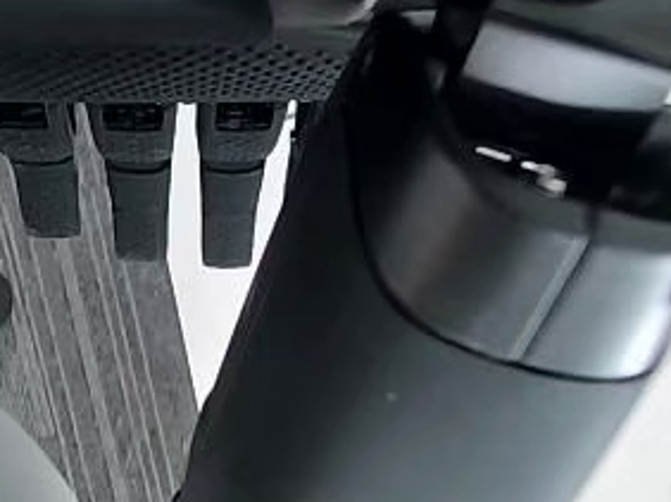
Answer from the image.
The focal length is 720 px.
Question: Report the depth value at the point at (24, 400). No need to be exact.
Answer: 0.59 m

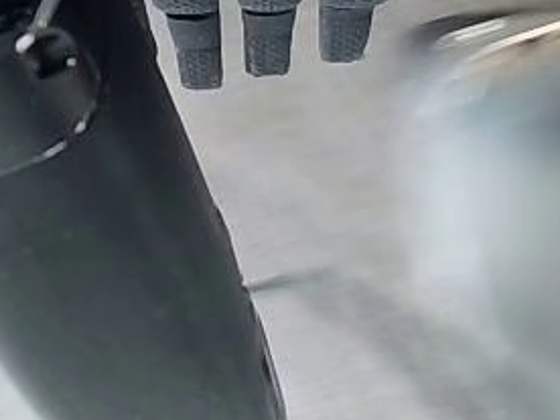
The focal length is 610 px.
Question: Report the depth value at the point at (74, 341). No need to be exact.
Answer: 0.07 m

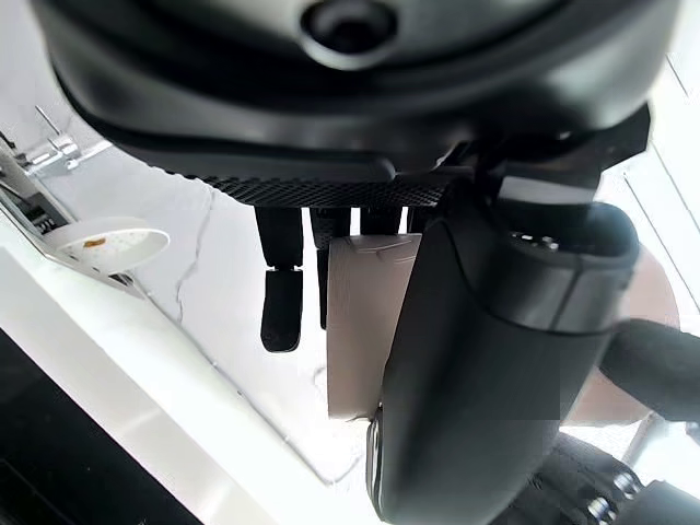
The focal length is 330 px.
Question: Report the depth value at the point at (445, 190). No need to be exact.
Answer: 0.06 m

